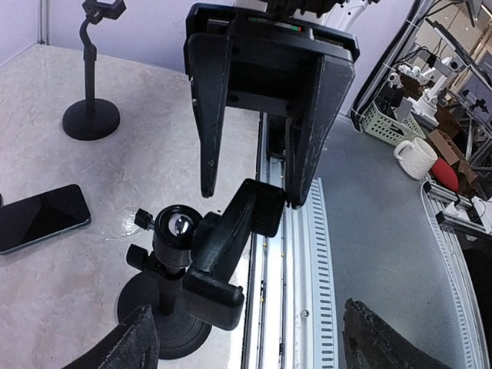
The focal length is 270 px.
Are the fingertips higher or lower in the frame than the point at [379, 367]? higher
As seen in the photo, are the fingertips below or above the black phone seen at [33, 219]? below
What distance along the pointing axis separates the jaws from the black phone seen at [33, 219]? 16.9 cm
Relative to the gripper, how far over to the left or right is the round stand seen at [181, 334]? 7.4 cm to the left
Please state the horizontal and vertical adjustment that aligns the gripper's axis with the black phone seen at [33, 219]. 28.0 cm to the left, 7.6 cm down
